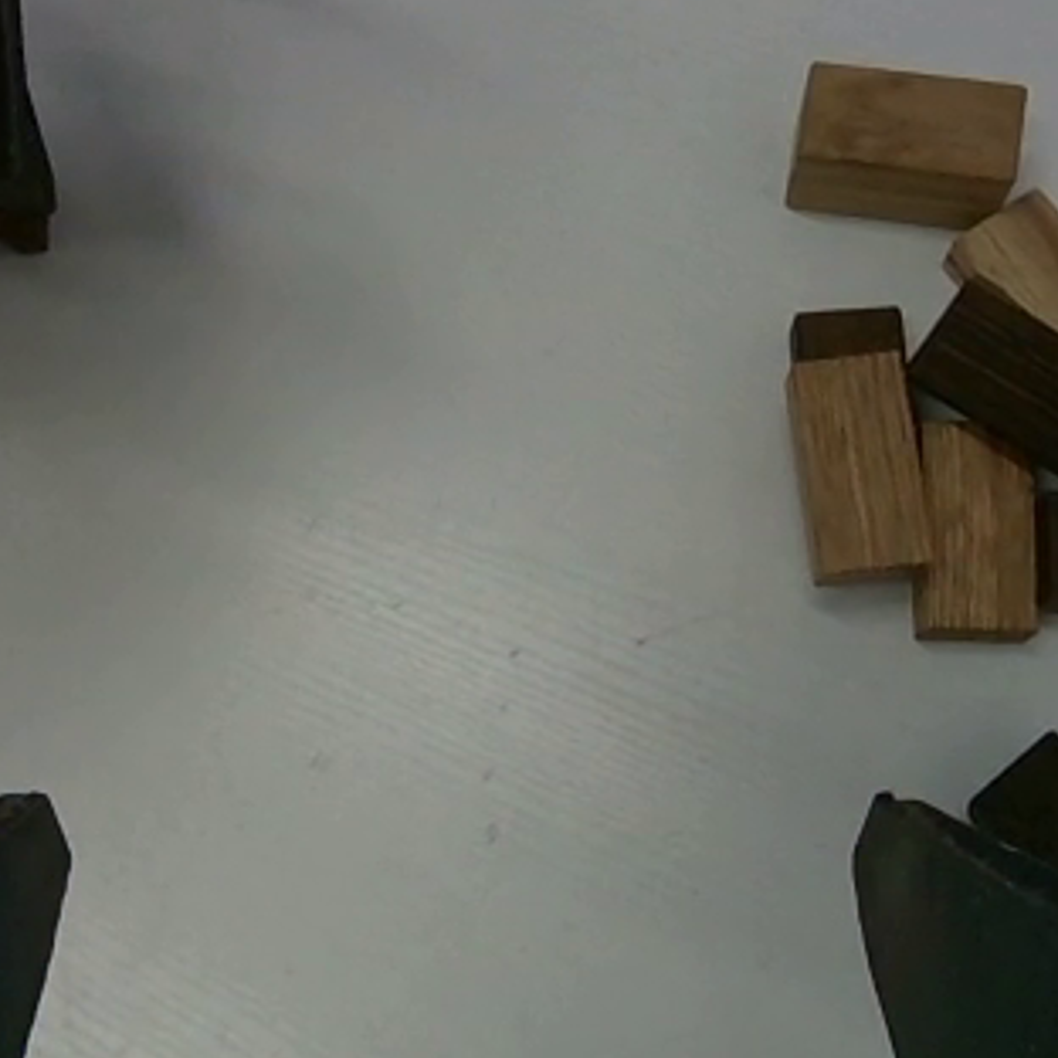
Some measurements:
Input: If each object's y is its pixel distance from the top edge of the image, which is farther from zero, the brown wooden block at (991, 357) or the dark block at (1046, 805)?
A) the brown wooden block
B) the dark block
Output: B
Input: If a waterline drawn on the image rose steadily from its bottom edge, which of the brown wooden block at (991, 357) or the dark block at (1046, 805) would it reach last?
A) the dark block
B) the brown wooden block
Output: B
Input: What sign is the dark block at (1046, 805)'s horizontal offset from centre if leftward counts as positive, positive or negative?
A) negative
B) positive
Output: A
